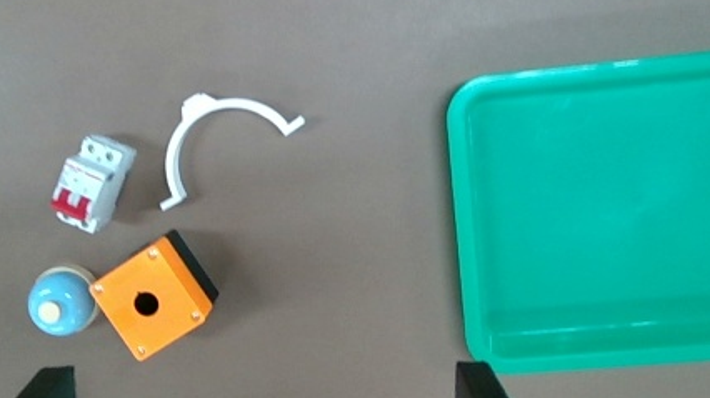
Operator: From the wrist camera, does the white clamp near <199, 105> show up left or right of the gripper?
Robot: Left.
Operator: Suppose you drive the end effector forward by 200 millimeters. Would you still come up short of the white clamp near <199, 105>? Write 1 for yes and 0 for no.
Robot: 1
